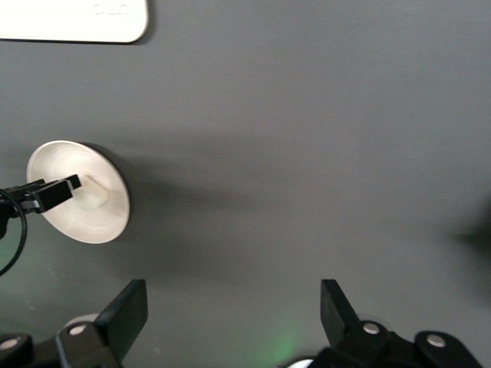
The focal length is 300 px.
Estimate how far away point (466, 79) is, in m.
0.359
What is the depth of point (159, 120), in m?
0.463
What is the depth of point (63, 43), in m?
0.448
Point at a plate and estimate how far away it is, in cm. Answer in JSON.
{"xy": [87, 224], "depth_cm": 56.4}
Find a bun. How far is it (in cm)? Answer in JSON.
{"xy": [94, 194], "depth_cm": 53.6}
